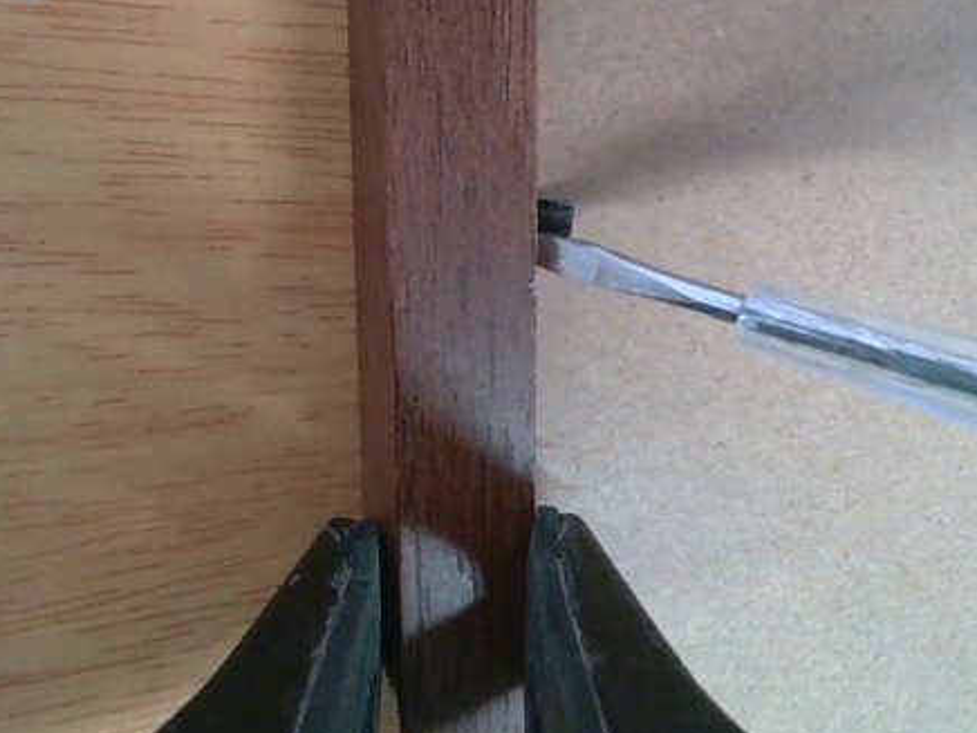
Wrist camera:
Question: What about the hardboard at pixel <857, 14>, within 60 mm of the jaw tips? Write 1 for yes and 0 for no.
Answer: 0

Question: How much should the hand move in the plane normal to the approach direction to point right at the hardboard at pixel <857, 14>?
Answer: right by 49 mm, up by 52 mm

